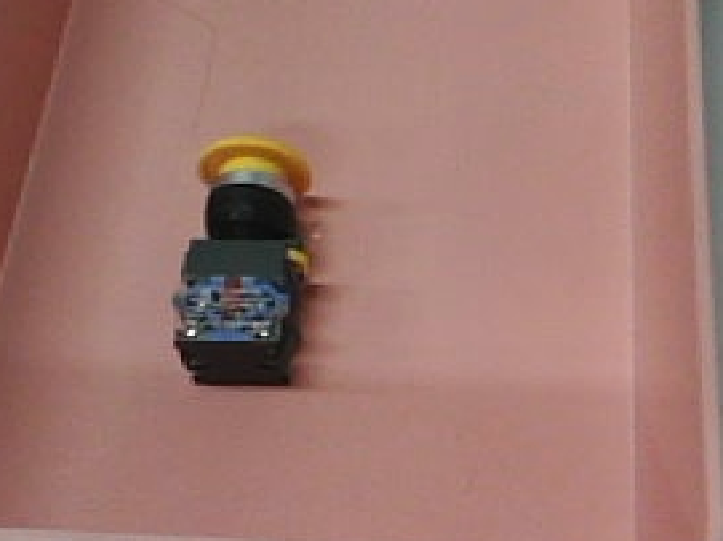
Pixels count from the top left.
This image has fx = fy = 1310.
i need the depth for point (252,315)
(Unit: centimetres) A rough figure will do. 41
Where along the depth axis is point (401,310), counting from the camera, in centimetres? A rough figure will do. 44
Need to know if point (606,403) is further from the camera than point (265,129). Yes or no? no
